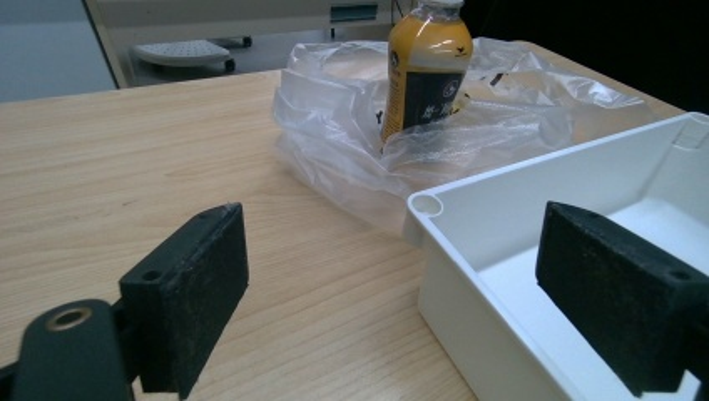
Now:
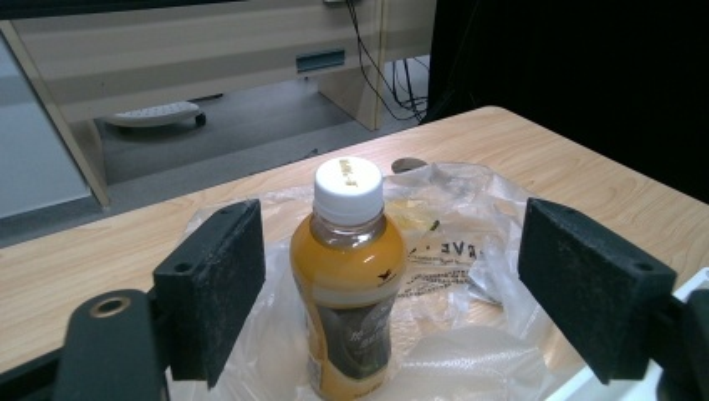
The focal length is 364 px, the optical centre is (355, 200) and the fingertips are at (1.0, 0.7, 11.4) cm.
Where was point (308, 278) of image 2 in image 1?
[405, 51]
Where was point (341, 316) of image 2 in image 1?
[424, 83]
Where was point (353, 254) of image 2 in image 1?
[442, 27]
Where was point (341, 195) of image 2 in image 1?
out of view
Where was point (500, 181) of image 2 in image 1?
[534, 57]
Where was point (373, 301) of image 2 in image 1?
[449, 69]
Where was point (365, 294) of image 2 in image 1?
[445, 61]
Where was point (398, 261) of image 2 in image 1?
[469, 44]
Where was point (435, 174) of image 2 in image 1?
[481, 47]
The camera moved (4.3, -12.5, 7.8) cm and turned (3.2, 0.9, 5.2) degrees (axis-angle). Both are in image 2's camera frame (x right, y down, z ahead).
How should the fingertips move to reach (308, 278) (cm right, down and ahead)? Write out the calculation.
Match in image 1: (405, 51)
Lens distortion: small
Corrected for the turn = (405, 51) rotated by (-3.2, -0.9, -5.2) degrees = (386, 71)
Disparity in y = 71 - 278 = -207 px
Pixels from centre = 71 - 200 = -129 px
Depth = (focal length · move down - pixels from centre · move ahead) / disparity = (364 · (-12.5) - (-129) · 7.8) / (-207) = (-4550 - (-1006.2)) / (-207) = -3543.8 / (-207) = 17.1 cm
Right of the camera = (x - centre x) · depth / focal length = (308 - 355) · 17.1 / 364 = -2.2 cm
Down from the camera = (y - centre y) · depth / focal length = (278 - 200) · 17.1 / 364 = 3.7 cm
Offset = (right, down, depth) - fingertips = (-2.2, 3.7, 17.1) - (1.0, 0.7, 11.4) = (-3.2, 3.0, 5.7) cm
If I closed now, would that point be between the fingertips? no
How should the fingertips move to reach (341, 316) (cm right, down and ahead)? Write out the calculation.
Match in image 1: (424, 83)
Lens distortion: small
Corrected for the turn = (424, 83) rotated by (-3.2, -0.9, -5.2) degrees = (407, 100)
Disparity in y = 100 - 316 = -216 px
Pixels from centre = 100 - 200 = -100 px
Depth = (focal length · move down - pixels from centre · move ahead) / disparity = (364 · (-12.5) - (-100) · 7.8) / (-216) = (-4550 - (-780)) / (-216) = -3770 / (-216) = 17.5 cm
Right of the camera = (x - centre x) · depth / focal length = (341 - 355) · 17.5 / 364 = -0.7 cm
Down from the camera = (y - centre y) · depth / focal length = (316 - 200) · 17.5 / 364 = 5.6 cm
Offset = (right, down, depth) - fingertips = (-0.7, 5.6, 17.5) - (1.0, 0.7, 11.4) = (-1.7, 4.9, 6.1) cm
If I closed now, would that point be between the fingertips? no
